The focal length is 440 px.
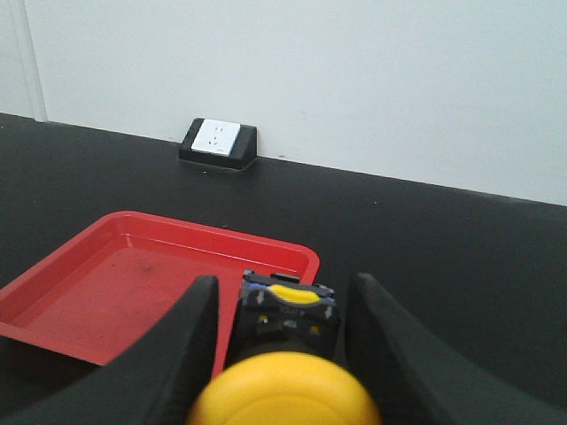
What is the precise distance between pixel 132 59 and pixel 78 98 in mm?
194

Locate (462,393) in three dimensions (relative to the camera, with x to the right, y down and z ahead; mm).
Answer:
(28, 30, 69)

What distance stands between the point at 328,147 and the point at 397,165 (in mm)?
146

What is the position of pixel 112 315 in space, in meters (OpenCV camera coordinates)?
(-0.198, 0.136, 0.512)

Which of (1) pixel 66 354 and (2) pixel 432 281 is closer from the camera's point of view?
(1) pixel 66 354

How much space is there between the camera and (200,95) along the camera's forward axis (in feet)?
3.162

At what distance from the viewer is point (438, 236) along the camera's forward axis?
710mm

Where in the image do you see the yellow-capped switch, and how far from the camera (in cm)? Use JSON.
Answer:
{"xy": [288, 308], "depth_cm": 10.7}

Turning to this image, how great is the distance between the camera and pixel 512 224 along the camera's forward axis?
29.85 inches

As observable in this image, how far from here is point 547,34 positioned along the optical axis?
0.727 meters

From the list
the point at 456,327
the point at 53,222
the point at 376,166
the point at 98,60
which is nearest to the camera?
the point at 456,327

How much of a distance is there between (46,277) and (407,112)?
665mm

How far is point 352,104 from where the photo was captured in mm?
874

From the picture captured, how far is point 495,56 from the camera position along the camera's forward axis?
76.3 centimetres

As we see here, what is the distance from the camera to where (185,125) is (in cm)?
100.8

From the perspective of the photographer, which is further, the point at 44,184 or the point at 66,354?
the point at 44,184

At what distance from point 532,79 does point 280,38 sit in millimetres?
457

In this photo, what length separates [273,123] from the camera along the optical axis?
94.1 cm
